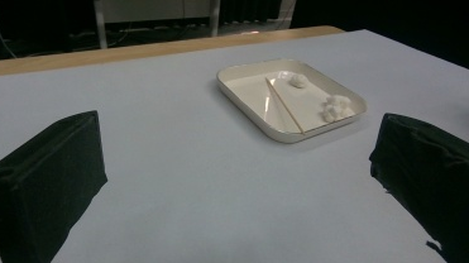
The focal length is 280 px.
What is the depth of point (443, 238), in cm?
6.3
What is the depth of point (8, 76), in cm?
34.7
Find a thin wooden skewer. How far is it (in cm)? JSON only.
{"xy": [271, 86], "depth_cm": 37.9}
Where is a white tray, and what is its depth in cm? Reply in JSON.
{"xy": [243, 85], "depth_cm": 37.6}
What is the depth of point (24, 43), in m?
1.63
